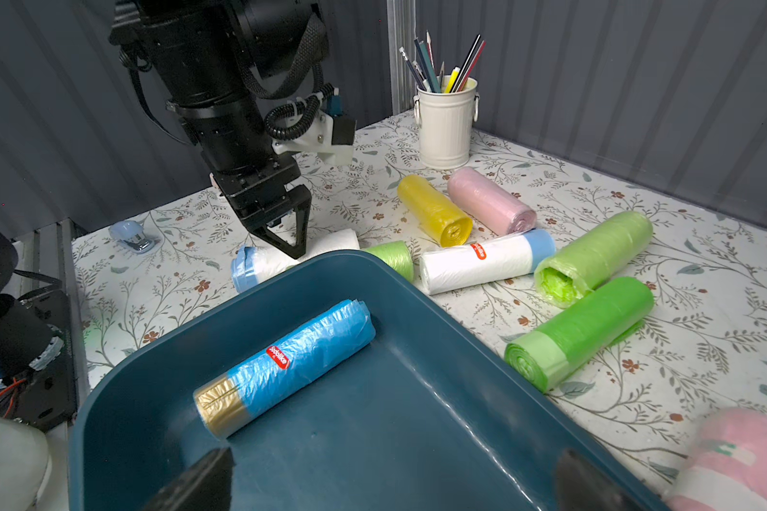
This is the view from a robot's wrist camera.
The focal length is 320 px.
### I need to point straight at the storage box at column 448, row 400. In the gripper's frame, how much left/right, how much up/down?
right by 4cm and down by 12cm

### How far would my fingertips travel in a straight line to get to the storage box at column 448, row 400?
19cm

